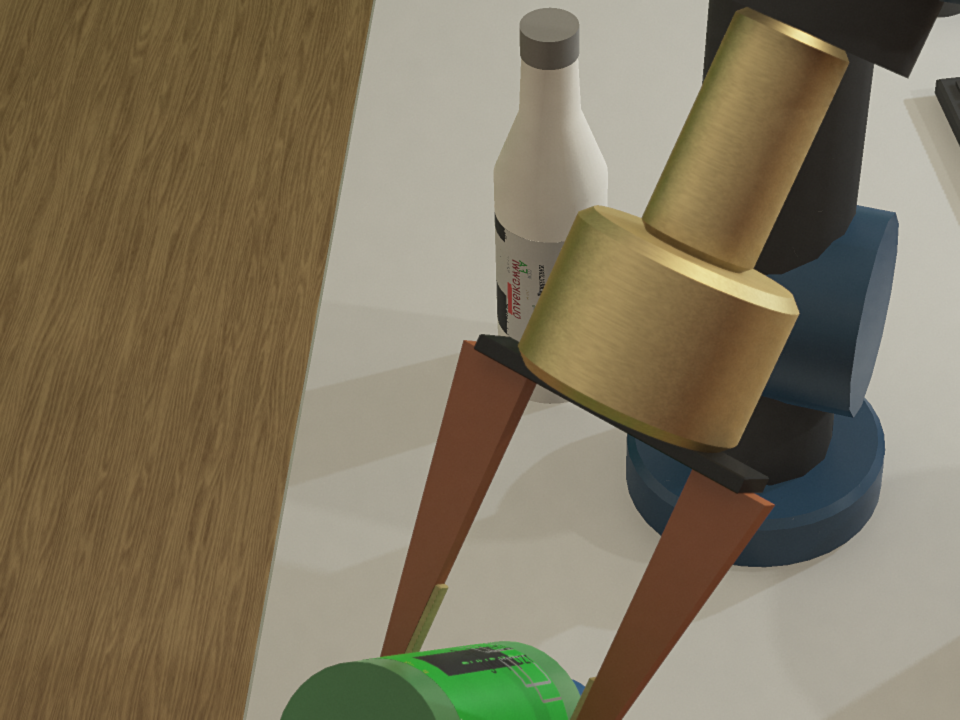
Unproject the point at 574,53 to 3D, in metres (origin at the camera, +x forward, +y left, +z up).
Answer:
(1.283, -0.047, 0.153)

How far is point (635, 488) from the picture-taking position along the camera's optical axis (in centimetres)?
134.0

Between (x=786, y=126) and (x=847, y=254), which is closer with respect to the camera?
(x=786, y=126)

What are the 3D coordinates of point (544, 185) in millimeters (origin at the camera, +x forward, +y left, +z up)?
(1318, -33, 90)

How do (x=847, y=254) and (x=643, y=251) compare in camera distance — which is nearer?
(x=643, y=251)

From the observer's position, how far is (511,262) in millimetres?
1358

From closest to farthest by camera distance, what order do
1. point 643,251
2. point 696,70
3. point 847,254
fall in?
point 643,251 < point 847,254 < point 696,70

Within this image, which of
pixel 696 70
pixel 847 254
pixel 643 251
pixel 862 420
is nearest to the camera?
pixel 643 251

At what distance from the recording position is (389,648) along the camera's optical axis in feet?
2.927

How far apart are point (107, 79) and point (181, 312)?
18.66 inches

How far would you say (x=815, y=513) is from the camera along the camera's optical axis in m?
1.300

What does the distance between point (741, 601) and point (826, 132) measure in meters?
0.256

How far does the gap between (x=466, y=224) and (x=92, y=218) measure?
62.58 inches

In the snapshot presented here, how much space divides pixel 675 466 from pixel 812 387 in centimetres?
11.1

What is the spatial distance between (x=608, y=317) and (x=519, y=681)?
0.133 metres

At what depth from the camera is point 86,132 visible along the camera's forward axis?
3.181 meters

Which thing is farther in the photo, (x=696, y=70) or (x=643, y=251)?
(x=696, y=70)

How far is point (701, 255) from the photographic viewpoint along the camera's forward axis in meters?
0.830

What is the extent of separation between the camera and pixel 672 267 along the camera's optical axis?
0.811 m

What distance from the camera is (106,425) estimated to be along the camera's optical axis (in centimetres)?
278.7

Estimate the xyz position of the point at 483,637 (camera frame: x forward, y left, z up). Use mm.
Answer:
(1289, -2, -139)

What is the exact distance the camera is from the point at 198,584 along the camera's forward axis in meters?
2.609

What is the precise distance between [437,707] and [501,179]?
0.565m
